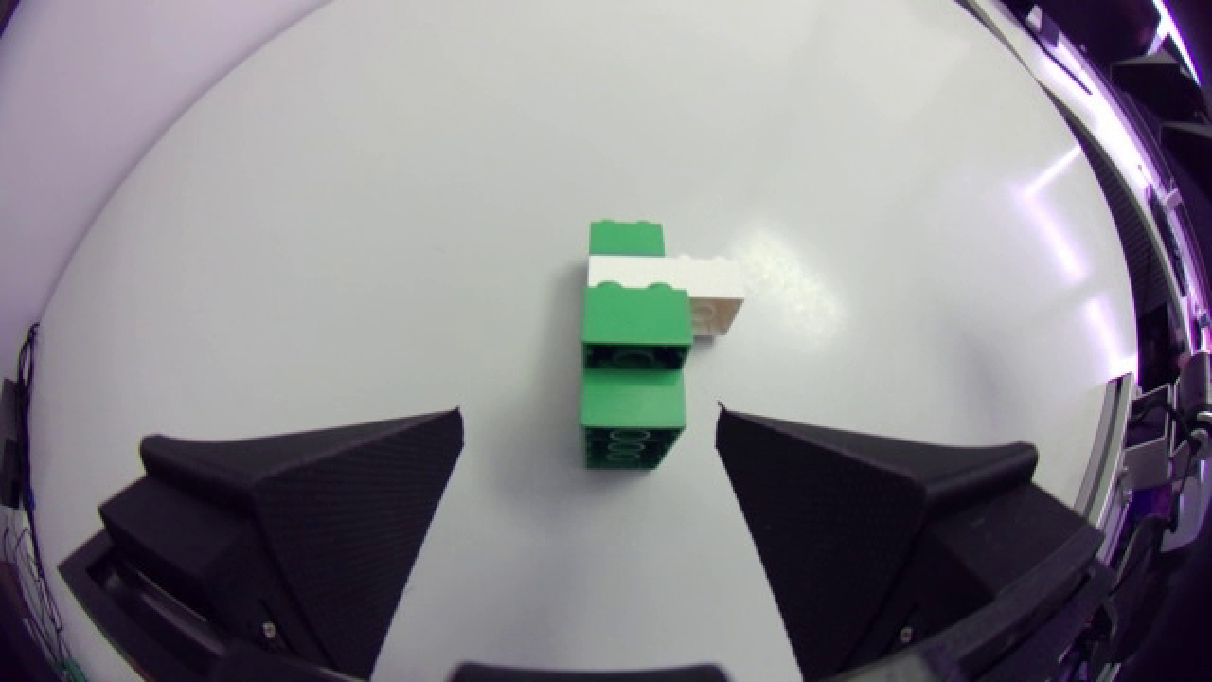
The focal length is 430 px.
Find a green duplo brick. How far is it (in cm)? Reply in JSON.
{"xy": [633, 398], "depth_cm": 12.5}
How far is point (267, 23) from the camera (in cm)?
31.5
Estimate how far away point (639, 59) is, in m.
0.265
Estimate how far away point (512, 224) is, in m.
0.219
